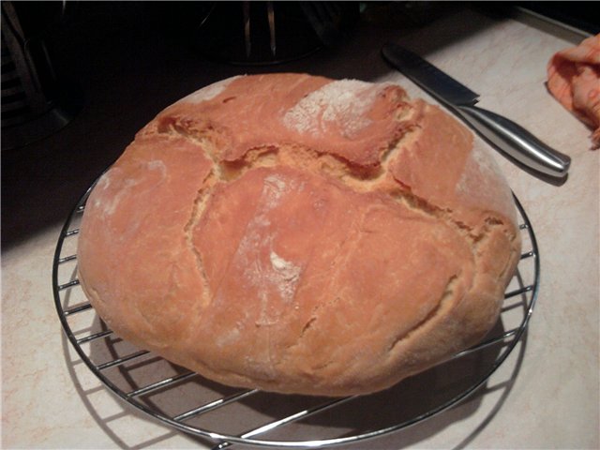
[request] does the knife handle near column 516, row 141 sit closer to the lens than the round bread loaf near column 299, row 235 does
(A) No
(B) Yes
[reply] A
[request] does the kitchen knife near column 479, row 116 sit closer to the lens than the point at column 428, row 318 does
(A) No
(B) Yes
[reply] A
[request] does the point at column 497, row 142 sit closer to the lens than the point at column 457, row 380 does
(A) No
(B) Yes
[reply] A
